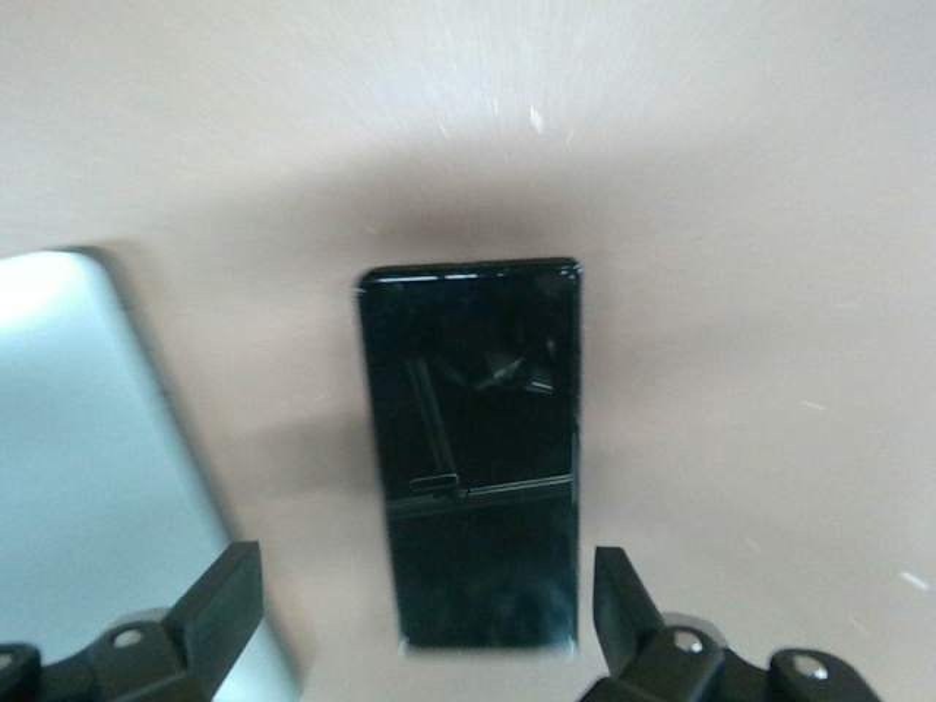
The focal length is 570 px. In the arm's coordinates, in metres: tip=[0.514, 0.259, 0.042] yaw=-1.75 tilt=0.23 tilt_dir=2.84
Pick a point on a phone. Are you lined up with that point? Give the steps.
Phone: at (470, 445)
Spot straight below the gripper: (441, 498)
Gap right in the picture ≈ 0.010 m
Gap up in the picture ≈ 0.021 m
Picture right, in the arm's axes = (cos(yaw), sin(yaw)) = (cos(-1.75), sin(-1.75)) = (-0.178, -0.984)
Picture up, in the arm's axes = (-sin(yaw), cos(yaw)) = (0.984, -0.178)
Move = gap right * picture right + gap up * picture up = 0.010 * (-0.178, -0.984) + 0.021 * (0.984, -0.178) = (0.019, -0.014) m
New position = tip + move = (0.514, 0.259) + (0.019, -0.014) = (0.533, 0.245) m
Length of the move = sqrt(0.019^2 + (-0.014)^2) = 0.024 m
Lined up (within 0.02 m)? 0.024 >= 0.02, so no
